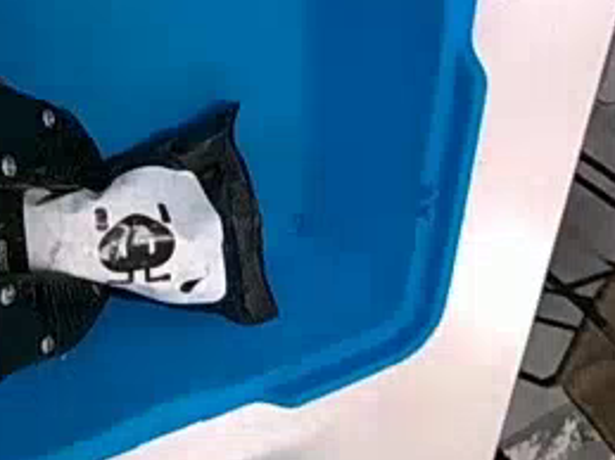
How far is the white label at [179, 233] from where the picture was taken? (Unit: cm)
Maybe 17.7 centimetres.

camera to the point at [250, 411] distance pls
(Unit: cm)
I'd estimate 30.4 centimetres.

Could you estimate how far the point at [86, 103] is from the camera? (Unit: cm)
Roughly 17.9 centimetres from the viewpoint.

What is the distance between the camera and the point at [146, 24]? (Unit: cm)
The point at [146, 24] sits about 17.8 centimetres away.

